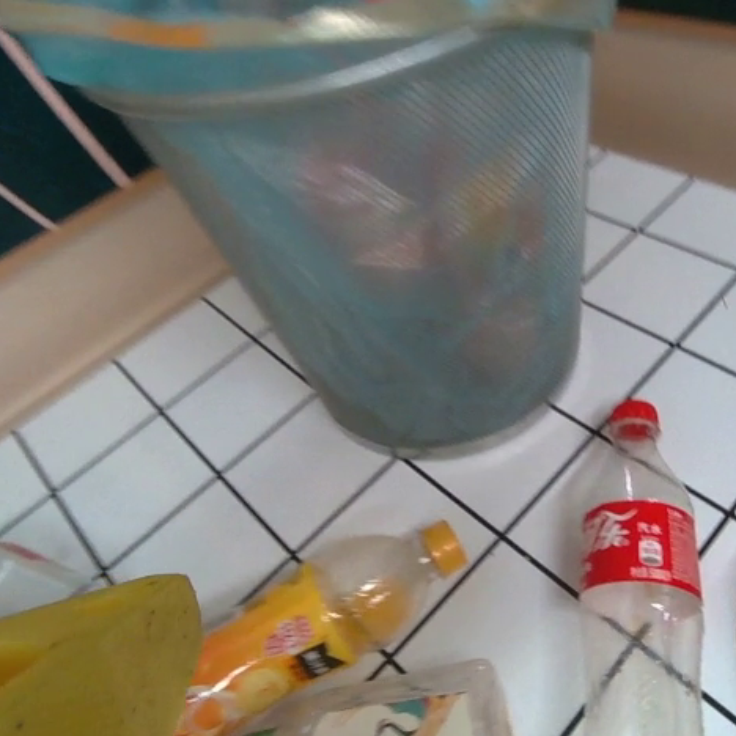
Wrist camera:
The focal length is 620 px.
Q: Mirror this picture across its vertical midline: is the pink-labelled bottle near (x=642, y=606) now left or right of centre?
A: left
Q: Scanning the gripper right-to-left across the camera view, does it line up with the pink-labelled bottle near (x=642, y=606) after or before crossing where it is now?
A: before
